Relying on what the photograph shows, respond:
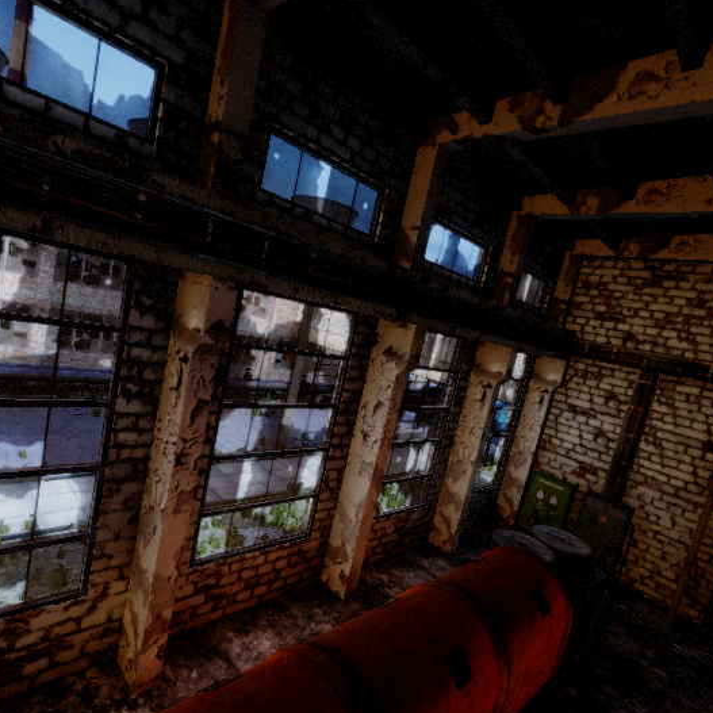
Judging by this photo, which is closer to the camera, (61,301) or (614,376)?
(614,376)

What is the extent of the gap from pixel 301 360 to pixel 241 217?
13.9 m

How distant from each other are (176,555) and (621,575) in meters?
14.0

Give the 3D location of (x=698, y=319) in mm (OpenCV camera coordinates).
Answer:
(10100, -1040, 13256)

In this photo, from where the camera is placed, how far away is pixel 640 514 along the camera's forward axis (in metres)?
13.7

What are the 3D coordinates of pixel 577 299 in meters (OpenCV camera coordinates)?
(7.72, -1.95, 15.61)

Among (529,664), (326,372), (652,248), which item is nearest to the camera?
(529,664)

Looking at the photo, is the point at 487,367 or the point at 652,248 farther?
the point at 652,248

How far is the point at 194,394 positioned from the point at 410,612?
4.63 metres

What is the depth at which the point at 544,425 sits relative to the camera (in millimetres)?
15791

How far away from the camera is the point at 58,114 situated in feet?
16.4

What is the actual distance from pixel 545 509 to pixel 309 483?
8687 mm

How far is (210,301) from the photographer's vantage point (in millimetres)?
5685

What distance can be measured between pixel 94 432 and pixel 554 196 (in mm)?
18367

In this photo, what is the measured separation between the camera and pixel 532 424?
15.8 m

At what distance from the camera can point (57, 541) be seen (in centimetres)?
588

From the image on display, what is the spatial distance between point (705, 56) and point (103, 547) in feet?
35.8

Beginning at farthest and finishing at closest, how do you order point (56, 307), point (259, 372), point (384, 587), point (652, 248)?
point (259, 372), point (56, 307), point (652, 248), point (384, 587)

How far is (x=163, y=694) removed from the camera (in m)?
6.43

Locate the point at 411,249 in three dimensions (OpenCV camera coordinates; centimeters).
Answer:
(114, -220, 915)

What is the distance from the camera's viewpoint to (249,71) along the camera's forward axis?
5.95 metres

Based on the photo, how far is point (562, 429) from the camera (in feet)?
50.8

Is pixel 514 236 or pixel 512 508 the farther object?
pixel 512 508
